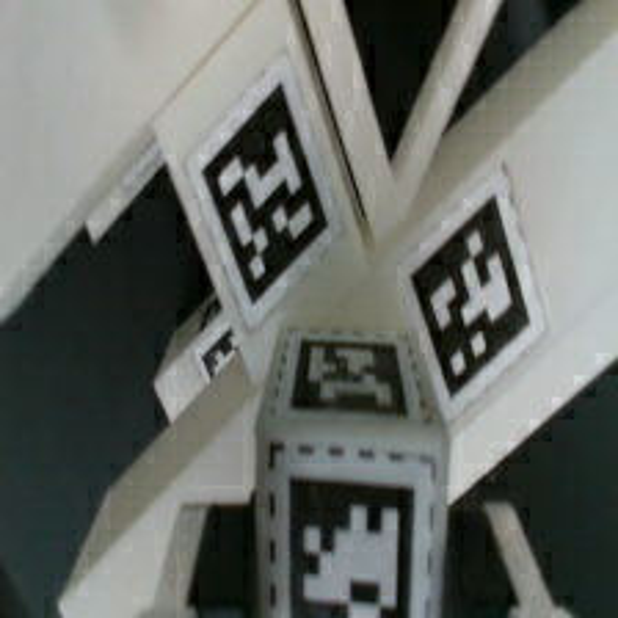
- point (216, 205) depth (from camera) (centimetres): 9.4
- point (371, 382)–point (509, 34) distance (centimetres): 14.6
- est. distance point (398, 473) to point (561, 268) (centimetres): 5.8
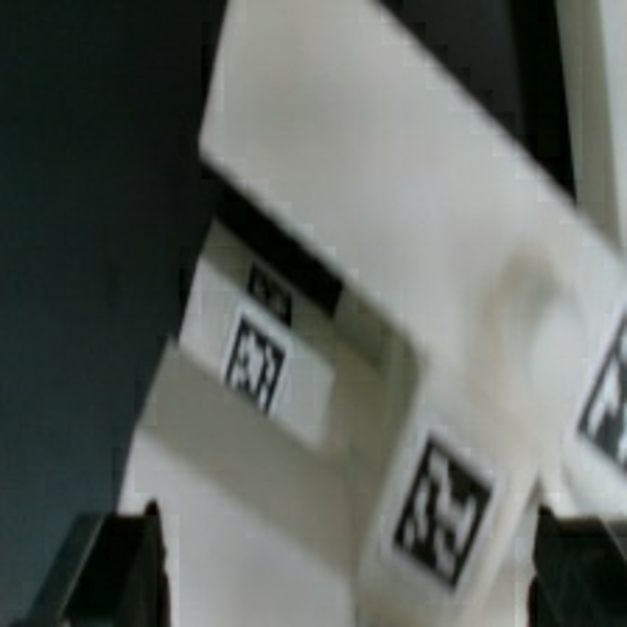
- point (275, 530) depth (from camera) (centimetres): 11.2
- point (519, 160)–point (603, 116) distance (centimetres): 10.8
- est. distance point (300, 149) to point (522, 222) (centimetres): 4.9
